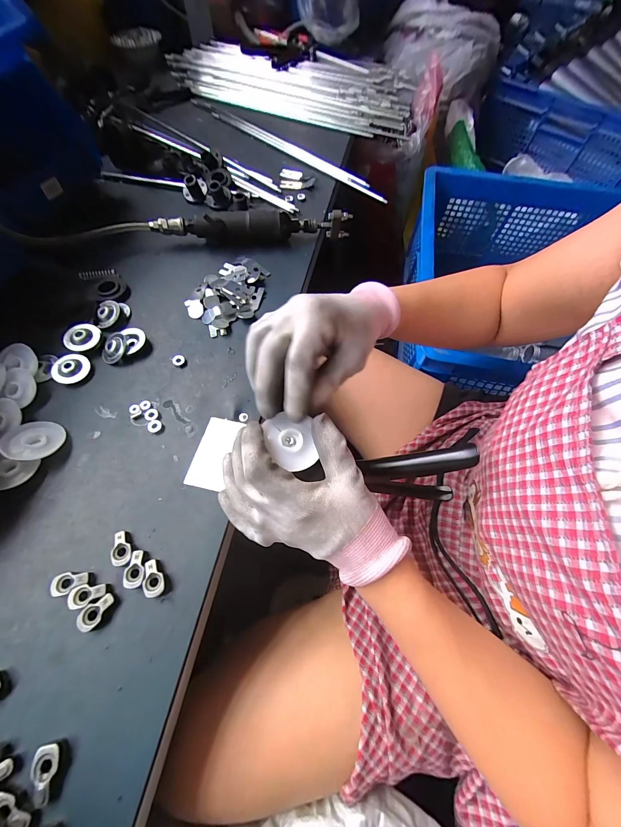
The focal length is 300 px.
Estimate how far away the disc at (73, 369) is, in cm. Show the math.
Edge pixels: (50, 370), (91, 370)
Actual size ≈ 4.8 cm
Size in pixels = 91 - 50 = 41 px
Distance = focal length * actual size / size in pixels = 300 * 4.8 / 41 = 35.1 cm
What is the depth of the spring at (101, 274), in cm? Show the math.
Edge pixels: (78, 277), (117, 272)
Actual size ≈ 5.5 cm
Size in pixels = sqrt((117 - 78)^2 + (277 - 272)^2) = 39 px
Distance = focal length * actual size / size in pixels = 300 * 5.5 / 39 = 42.3 cm
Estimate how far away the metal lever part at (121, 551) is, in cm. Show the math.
Edge pixels: (125, 531), (116, 567)
Actual size ≈ 3.3 cm
Size in pixels = sqrt((125 - 116)^2 + (567 - 531)^2) = 37 px
Distance = focal length * actual size / size in pixels = 300 * 3.3 / 37 = 26.8 cm
